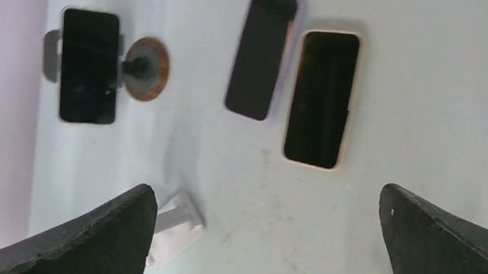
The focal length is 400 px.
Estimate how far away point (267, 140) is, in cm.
48.3
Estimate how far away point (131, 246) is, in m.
0.124
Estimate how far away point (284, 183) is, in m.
0.470
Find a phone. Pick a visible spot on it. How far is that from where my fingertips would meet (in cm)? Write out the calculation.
Where the fingertips would meet: pixel (265, 194), depth ~ 14.9 cm
Phone: pixel (91, 27), depth ~ 50.4 cm
Ahead = object depth - fingertip depth = 50.4 - 14.9 = 35.5 cm
Right of the fingertips ~ -22.3 cm
Down from the fingertips ~ -16.9 cm
Total distance = sqrt(ahead**2 + right**2 + down**2) = sqrt(35.5**2 + (-22.3)**2 + (-16.9)**2) = 45.2 cm
